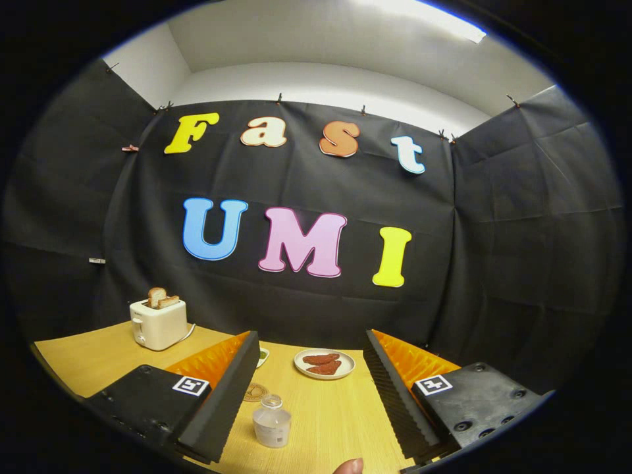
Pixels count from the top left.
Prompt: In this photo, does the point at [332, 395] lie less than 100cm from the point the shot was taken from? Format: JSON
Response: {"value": true}

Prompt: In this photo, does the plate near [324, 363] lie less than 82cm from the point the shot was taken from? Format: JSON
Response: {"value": true}

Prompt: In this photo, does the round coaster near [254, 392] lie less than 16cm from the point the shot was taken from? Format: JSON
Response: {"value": false}

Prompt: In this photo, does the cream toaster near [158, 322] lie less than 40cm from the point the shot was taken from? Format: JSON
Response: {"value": false}

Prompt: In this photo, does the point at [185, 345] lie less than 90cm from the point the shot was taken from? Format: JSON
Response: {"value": true}

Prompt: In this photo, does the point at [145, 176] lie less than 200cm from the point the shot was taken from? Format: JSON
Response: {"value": true}

